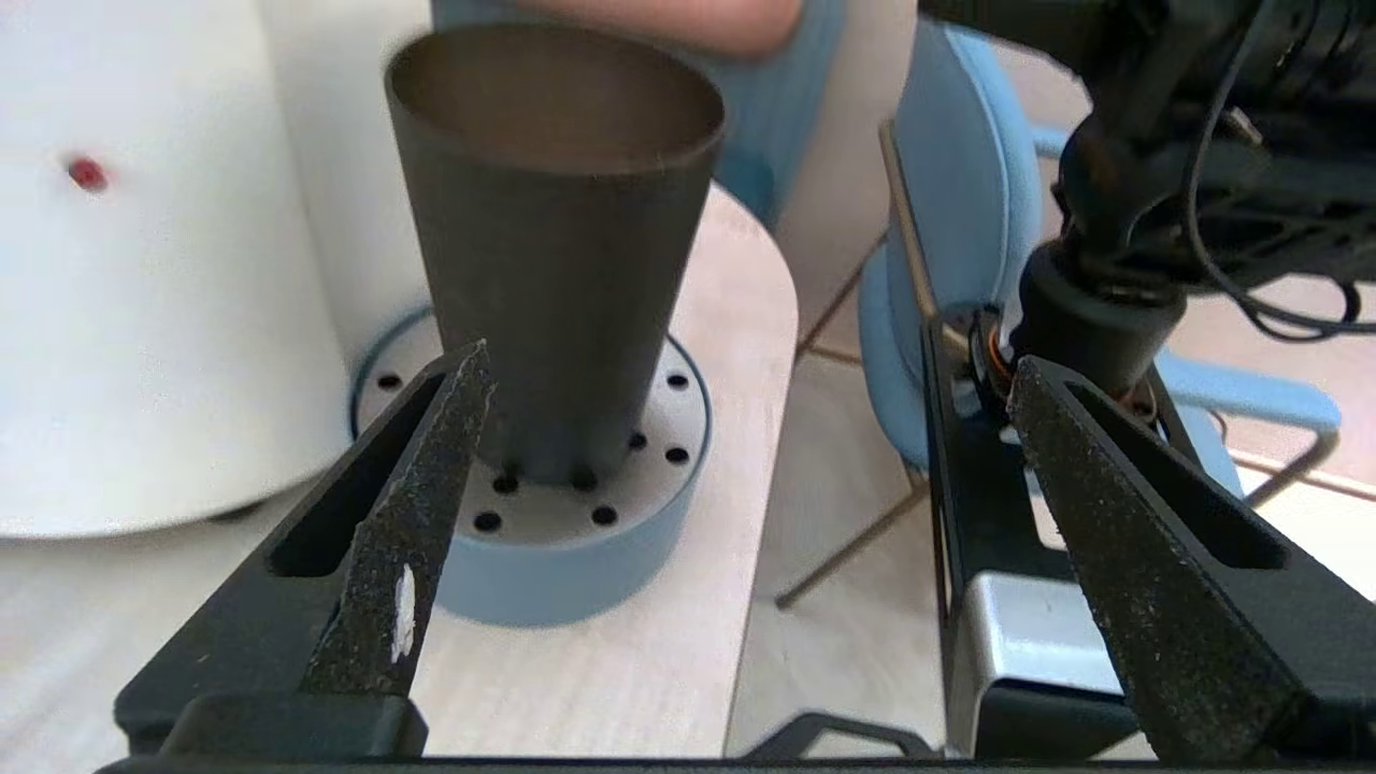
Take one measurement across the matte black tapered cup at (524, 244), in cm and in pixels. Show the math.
True span ≈ 6.4 cm
Opposite edges: (413, 214), (678, 286)
Apparent span = √((678 - 413)² + (286 - 214)²) = 275 px
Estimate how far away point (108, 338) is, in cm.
16.8
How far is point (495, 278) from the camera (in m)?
0.156
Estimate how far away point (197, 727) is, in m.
0.061
